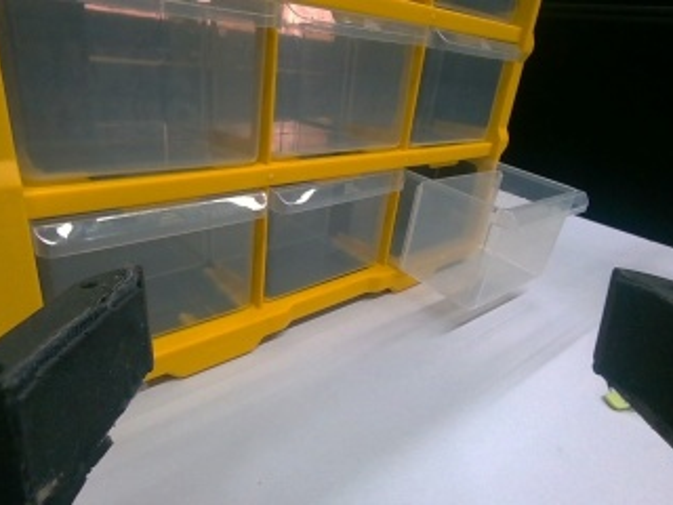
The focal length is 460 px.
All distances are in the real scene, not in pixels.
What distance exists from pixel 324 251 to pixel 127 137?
161 mm

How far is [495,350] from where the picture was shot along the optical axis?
1.092 ft

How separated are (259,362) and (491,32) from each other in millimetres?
290

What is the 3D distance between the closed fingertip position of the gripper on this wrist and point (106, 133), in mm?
149

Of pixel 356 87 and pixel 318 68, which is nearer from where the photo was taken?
pixel 318 68

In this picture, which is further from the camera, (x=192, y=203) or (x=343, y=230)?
(x=343, y=230)

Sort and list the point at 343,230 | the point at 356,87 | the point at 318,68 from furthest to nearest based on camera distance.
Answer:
1. the point at 343,230
2. the point at 356,87
3. the point at 318,68

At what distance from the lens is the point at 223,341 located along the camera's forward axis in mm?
277

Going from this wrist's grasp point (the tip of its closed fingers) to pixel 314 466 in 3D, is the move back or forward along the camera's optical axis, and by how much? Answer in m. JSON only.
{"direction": "forward", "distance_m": 0.112}

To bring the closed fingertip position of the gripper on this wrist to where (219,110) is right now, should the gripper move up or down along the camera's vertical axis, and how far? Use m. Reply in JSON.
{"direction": "up", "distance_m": 0.079}

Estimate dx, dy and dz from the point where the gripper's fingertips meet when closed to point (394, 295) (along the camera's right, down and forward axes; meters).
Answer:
(0.040, 0.029, 0.271)

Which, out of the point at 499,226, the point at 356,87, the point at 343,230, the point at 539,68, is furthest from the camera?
the point at 539,68

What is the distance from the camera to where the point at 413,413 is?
26.6cm

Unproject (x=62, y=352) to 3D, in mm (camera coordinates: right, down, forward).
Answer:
(-38, 14, 62)

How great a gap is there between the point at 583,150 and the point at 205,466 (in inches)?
39.45

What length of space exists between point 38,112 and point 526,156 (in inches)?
41.89

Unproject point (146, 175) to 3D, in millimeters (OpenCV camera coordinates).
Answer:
(-90, -36, 215)

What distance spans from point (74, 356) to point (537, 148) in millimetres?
1119

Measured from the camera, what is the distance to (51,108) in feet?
0.59

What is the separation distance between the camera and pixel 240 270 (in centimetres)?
28.1

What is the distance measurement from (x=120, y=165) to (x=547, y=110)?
1017mm

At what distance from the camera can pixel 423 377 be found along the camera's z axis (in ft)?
0.97

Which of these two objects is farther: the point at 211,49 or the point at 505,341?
the point at 505,341

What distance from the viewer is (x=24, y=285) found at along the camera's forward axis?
184 mm

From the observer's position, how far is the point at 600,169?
37.25 inches

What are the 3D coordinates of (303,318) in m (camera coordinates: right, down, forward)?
(-0.024, 0.049, 0.338)

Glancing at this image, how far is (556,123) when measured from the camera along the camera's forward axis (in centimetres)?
99.8
